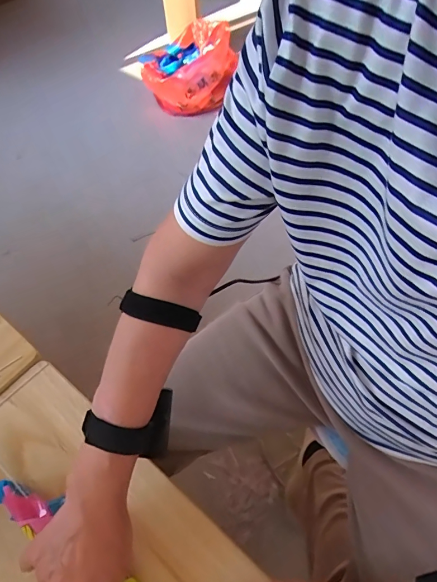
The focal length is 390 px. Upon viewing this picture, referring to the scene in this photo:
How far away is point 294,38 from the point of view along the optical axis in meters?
0.209

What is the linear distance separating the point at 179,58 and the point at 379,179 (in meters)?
1.664

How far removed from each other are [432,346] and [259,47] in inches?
8.76

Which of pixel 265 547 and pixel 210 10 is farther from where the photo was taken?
pixel 210 10

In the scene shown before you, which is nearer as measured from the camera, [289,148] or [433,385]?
[289,148]

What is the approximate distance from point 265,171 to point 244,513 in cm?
82.2

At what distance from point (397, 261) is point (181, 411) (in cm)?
33.2

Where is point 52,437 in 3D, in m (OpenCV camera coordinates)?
(-0.201, 0.176, 0.467)

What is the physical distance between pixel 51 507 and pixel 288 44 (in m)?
0.465

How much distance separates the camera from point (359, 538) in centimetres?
44.0

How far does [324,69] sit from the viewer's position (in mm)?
213

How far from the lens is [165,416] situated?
14.85 inches

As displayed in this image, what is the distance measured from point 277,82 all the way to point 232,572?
1.398 feet

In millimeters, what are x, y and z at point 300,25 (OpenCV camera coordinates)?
(44, -142, 208)

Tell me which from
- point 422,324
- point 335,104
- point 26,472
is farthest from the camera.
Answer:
point 26,472

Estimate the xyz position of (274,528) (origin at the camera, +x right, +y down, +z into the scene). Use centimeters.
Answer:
(12.0, 51.1, 83.1)

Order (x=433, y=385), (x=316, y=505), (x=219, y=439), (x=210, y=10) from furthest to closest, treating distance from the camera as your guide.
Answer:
(x=210, y=10) > (x=316, y=505) > (x=219, y=439) > (x=433, y=385)

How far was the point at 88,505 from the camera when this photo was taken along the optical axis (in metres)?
0.323

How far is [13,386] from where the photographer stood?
0.499 metres

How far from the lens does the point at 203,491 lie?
0.892 metres

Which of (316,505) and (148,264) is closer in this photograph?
(148,264)

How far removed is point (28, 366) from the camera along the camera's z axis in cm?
51.0

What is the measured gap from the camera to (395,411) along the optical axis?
36.7 centimetres
